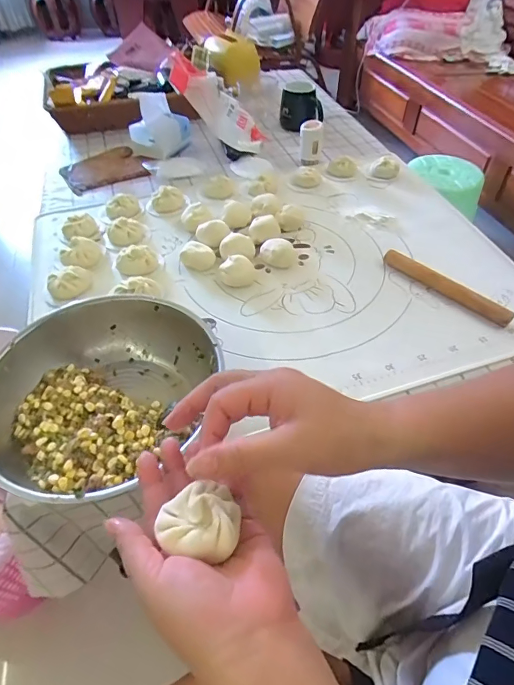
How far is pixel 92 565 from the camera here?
0.57 meters

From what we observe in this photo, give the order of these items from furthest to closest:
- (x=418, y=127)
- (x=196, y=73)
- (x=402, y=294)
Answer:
(x=418, y=127)
(x=196, y=73)
(x=402, y=294)

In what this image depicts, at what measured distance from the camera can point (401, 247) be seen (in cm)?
74.8

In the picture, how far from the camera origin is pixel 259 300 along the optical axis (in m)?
0.66

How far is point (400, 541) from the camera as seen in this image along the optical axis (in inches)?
14.96

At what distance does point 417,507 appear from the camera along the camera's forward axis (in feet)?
1.28

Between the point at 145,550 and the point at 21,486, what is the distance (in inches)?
8.09

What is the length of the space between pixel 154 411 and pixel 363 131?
35.77 inches

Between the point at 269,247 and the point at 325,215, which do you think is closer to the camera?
the point at 269,247

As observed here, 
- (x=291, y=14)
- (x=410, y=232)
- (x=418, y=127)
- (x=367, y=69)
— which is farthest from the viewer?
(x=291, y=14)

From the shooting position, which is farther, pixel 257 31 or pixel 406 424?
pixel 257 31

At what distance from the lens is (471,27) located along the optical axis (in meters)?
1.84

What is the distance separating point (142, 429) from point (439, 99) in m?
1.66

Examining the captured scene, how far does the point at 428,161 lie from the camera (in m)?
1.42

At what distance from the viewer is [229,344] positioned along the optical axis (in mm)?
596

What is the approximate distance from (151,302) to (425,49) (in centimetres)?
196.3

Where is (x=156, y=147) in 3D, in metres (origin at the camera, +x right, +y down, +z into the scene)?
(-0.227, -0.441, 0.948)

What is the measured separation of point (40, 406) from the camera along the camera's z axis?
0.49 metres

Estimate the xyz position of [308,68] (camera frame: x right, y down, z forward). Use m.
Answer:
(0.299, -1.578, 2.414)

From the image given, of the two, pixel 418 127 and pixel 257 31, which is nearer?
pixel 418 127

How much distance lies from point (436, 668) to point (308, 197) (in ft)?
2.52

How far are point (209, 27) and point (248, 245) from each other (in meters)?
2.14

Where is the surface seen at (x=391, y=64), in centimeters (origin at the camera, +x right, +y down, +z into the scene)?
(58.2, -120.3, 181.2)
